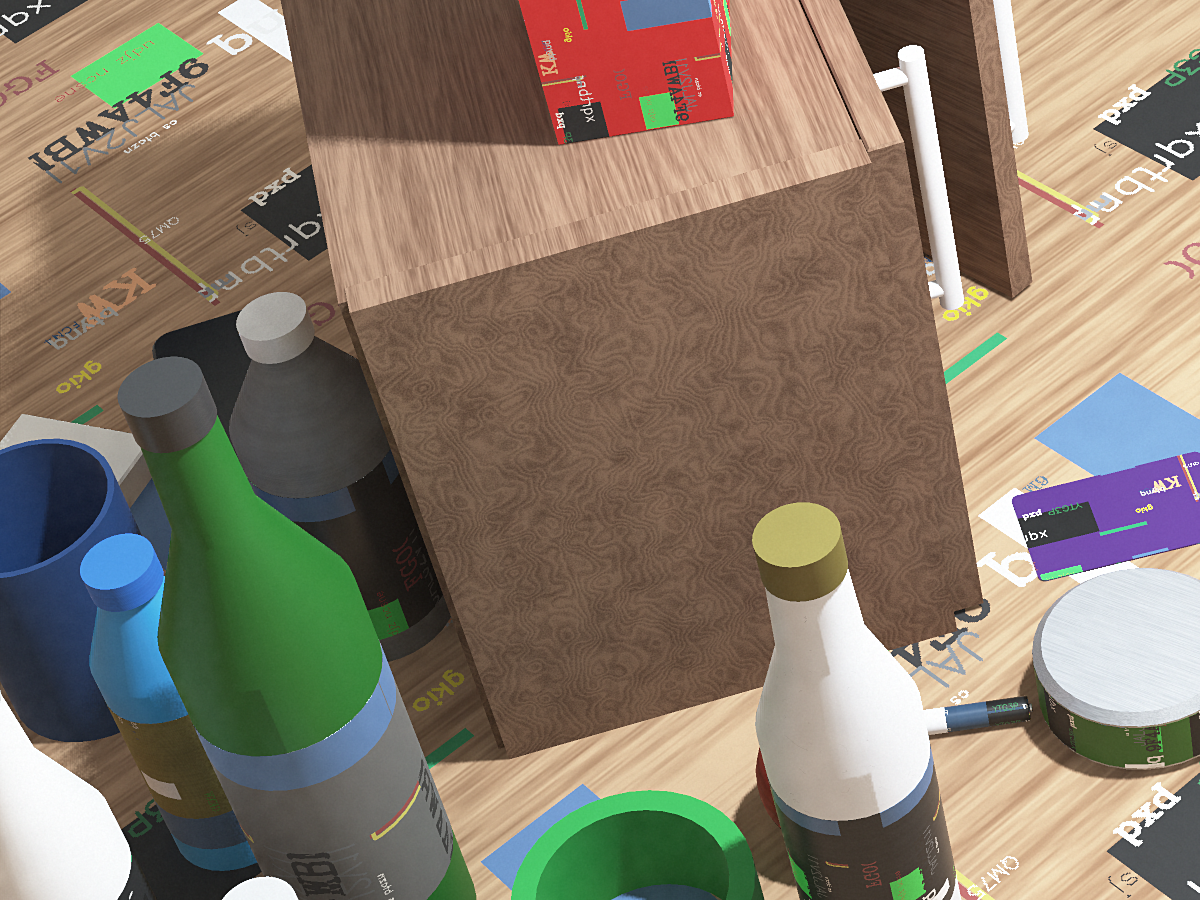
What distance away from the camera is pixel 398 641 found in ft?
4.19

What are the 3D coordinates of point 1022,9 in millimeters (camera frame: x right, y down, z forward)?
(225, -235, 1532)

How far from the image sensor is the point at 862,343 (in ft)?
3.64

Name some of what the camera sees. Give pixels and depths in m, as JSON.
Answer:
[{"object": "bottle", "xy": [333, 467], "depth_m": 1.204}]

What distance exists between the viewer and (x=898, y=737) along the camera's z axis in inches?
39.60

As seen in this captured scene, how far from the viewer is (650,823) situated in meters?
1.14

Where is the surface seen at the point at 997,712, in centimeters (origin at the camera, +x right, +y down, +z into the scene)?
(16.3, 10.8, 117.9)

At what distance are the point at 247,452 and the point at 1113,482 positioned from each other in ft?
1.25

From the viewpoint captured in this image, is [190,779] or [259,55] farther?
[259,55]

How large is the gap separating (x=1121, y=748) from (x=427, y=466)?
29.8 centimetres

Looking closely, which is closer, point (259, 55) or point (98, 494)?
point (98, 494)

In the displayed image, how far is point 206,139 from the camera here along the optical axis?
1.60 metres

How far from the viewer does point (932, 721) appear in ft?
3.88

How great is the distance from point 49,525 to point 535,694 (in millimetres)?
255

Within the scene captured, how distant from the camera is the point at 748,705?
122.2 centimetres

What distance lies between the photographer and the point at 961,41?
1.27 meters

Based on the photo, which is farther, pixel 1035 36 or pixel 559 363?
pixel 1035 36

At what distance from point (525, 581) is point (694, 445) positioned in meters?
0.09
